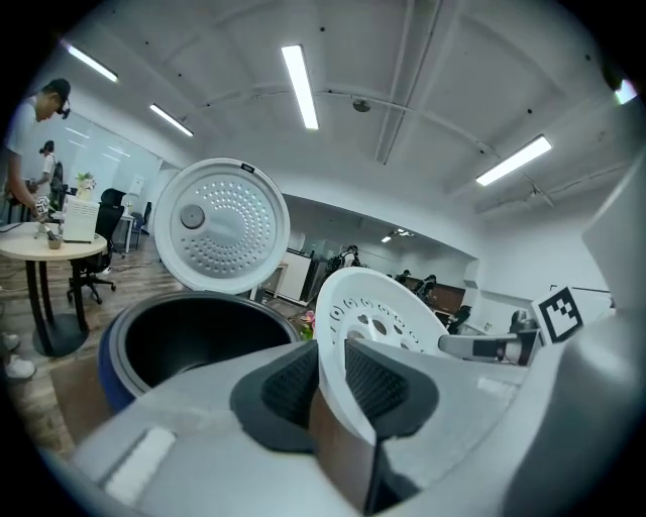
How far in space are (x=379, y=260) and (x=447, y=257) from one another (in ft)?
7.56

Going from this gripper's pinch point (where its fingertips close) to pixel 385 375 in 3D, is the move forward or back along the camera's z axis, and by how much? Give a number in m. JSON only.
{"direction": "back", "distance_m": 0.043}

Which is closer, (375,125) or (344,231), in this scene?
(375,125)

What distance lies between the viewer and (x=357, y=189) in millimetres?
2816

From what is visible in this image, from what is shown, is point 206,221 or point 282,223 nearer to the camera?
point 206,221

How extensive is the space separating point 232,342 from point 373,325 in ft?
0.85

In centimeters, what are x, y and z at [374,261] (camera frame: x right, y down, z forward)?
(168.2, -12.6, 543.1)

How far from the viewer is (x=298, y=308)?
2.76 m

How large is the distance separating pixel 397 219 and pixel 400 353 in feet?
10.12

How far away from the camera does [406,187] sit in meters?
2.70

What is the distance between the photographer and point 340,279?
14.7 centimetres

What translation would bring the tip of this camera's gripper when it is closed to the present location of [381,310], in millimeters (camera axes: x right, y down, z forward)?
(67, 13, 100)

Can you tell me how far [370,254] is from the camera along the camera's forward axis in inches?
213.23

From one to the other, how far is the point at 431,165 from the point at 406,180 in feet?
1.92

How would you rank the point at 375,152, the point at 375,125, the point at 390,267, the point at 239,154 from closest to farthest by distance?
the point at 375,125
the point at 375,152
the point at 239,154
the point at 390,267

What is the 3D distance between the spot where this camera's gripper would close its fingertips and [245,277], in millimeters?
261

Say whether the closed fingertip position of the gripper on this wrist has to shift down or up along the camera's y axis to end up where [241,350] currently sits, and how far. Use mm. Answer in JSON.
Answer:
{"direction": "down", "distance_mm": 115}

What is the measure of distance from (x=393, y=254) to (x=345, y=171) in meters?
3.62

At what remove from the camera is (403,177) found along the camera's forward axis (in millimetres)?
2699

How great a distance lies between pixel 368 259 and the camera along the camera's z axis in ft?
17.76

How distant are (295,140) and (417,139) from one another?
100.16 inches

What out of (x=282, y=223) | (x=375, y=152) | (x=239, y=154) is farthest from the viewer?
(x=239, y=154)

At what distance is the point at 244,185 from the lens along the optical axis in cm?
26.4

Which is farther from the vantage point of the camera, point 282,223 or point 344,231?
point 344,231

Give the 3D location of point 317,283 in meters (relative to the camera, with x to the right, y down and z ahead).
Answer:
(-0.258, 0.427, 3.424)

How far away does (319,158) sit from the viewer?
112.79 inches

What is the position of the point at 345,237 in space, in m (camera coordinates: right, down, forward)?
(0.633, -1.004, 5.650)
